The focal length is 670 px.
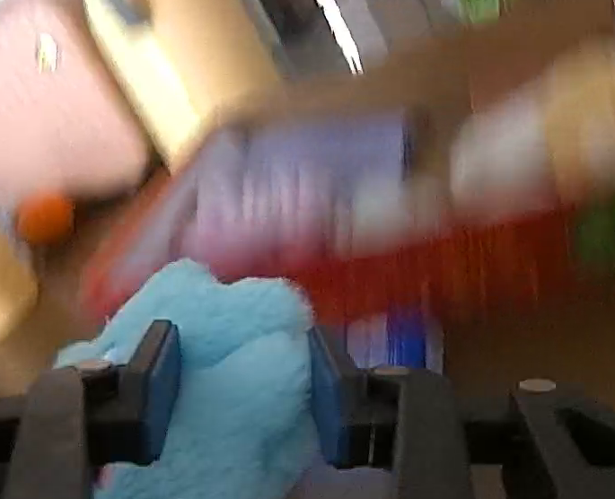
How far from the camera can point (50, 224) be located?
673 mm

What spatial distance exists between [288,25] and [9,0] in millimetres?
3914

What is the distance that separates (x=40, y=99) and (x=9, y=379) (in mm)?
327

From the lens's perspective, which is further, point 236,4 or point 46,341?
point 236,4

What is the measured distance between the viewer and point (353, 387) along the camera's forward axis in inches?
4.32

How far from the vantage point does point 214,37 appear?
573mm

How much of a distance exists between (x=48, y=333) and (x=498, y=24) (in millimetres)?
420

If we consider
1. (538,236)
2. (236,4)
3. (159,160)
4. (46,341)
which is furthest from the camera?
(159,160)

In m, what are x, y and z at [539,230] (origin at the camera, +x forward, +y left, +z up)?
(0.264, -0.096, 0.006)

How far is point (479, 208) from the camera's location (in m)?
0.265

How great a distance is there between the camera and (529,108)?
337 millimetres

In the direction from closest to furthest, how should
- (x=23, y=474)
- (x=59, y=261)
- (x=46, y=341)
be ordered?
(x=23, y=474) → (x=46, y=341) → (x=59, y=261)

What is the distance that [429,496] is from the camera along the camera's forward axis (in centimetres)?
7.3

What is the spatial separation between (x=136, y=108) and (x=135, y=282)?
36.9 cm

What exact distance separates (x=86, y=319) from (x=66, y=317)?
0.106 feet

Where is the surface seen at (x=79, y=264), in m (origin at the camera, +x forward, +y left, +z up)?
(0.615, 0.217, -0.017)

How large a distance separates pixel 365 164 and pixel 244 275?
16.7cm

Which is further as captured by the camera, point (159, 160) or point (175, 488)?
point (159, 160)

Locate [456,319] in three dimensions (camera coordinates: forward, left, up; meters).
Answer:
(0.307, -0.070, -0.033)

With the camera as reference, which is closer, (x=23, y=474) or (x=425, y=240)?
(x=23, y=474)

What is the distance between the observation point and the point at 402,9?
3.767 meters

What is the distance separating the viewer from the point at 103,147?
690 millimetres

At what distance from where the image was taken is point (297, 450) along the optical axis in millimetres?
136
